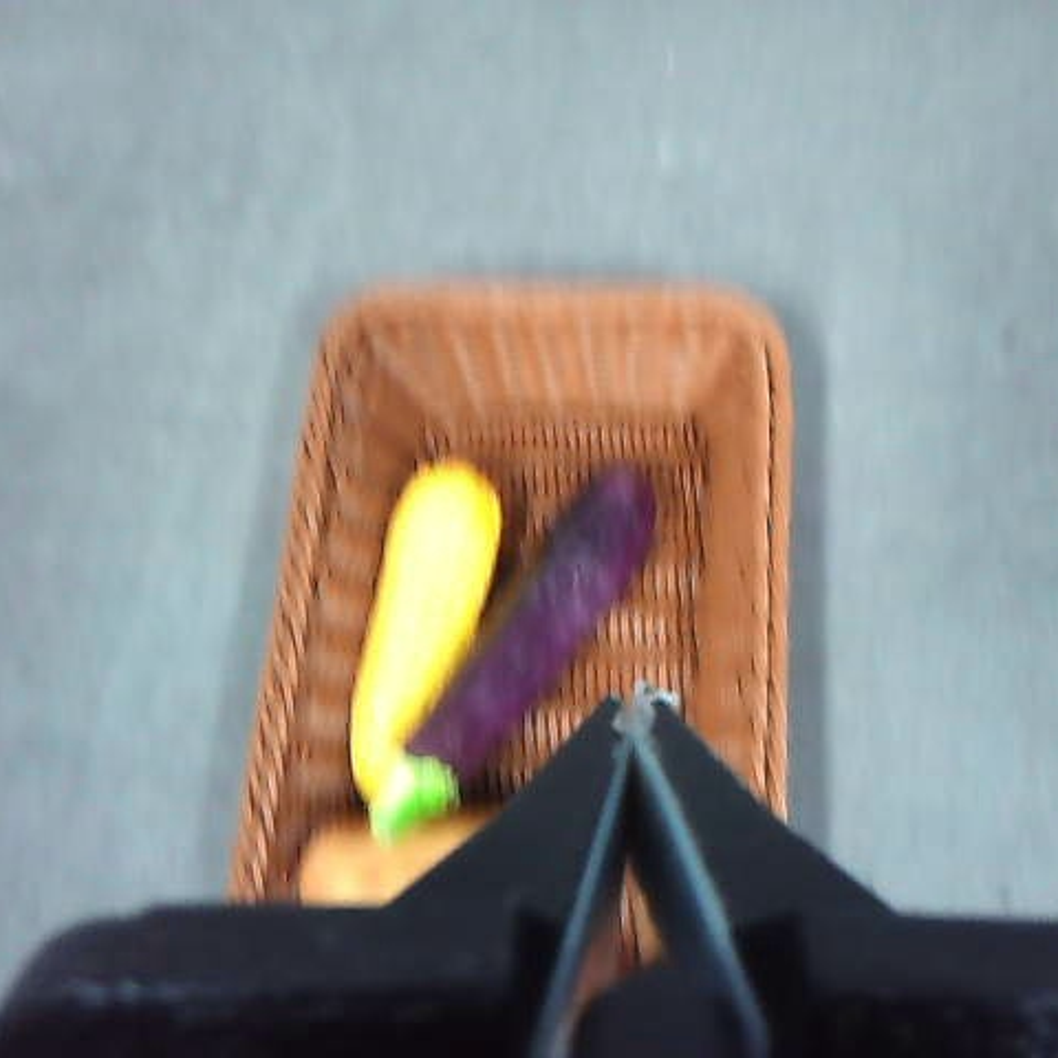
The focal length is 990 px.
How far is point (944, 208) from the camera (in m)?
0.495
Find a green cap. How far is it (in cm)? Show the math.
Position in the image: (417, 787)
Edge pixels: (369, 811), (449, 769)
Apparent span = √((449 − 369)² + (811 − 769)²) = 90 px
True span ≈ 3.3 cm
Depth = focal length × true span ÷ apparent span = 990 × 3.3 ÷ 90 = 36.3 cm
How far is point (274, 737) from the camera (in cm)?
36.9
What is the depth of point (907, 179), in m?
0.500
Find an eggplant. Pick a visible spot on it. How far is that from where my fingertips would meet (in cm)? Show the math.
Where the fingertips would meet: at (642, 717), depth ≈ 13.4 cm
Eggplant: at (598, 545), depth ≈ 39.0 cm
Forward = object depth − fingertip depth = 39.0 − 13.4 = 25.6 cm
Right of the fingertips ≈ -1.8 cm
Down from the fingertips ≈ -1.8 cm
Total distance = √(forward² + right² + down²) = √(25.6² + (-1.8)² + (-1.8)²) = 25.7 cm
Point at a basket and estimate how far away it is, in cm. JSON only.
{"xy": [545, 384], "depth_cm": 44.3}
